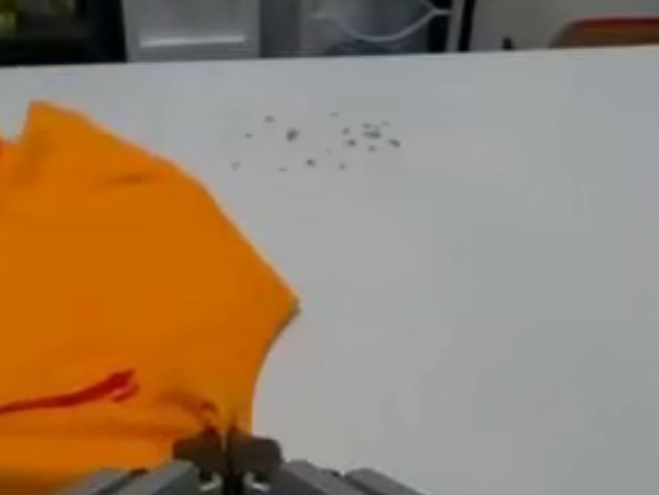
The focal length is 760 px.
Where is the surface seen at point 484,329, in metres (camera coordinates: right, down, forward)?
(0.069, 0.038, 0.368)

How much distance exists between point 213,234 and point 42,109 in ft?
0.629

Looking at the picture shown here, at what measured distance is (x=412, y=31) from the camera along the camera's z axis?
1779 millimetres

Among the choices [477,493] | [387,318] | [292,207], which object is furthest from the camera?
[292,207]

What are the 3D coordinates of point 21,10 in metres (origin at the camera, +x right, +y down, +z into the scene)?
(-0.755, -0.587, 1.774)

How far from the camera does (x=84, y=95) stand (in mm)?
575

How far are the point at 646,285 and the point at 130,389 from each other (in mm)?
256

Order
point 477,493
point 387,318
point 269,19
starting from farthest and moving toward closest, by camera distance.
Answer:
point 269,19, point 387,318, point 477,493

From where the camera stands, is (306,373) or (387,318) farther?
(387,318)

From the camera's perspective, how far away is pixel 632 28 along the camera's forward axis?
7.047 ft

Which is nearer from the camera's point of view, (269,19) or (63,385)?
(63,385)

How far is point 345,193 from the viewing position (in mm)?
466

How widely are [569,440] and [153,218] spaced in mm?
238

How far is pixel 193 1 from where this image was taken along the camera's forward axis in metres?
1.638

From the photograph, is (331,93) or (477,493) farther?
(331,93)

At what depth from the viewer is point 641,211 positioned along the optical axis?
46.2 cm

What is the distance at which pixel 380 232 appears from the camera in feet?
1.414

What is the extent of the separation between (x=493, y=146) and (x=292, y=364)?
0.250 m

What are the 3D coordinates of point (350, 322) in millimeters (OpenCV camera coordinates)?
(8, 36, 366)

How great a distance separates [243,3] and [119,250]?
53.73 inches

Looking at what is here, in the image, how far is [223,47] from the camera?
1.674 metres

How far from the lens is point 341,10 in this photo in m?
2.034

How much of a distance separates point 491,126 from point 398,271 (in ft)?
0.625
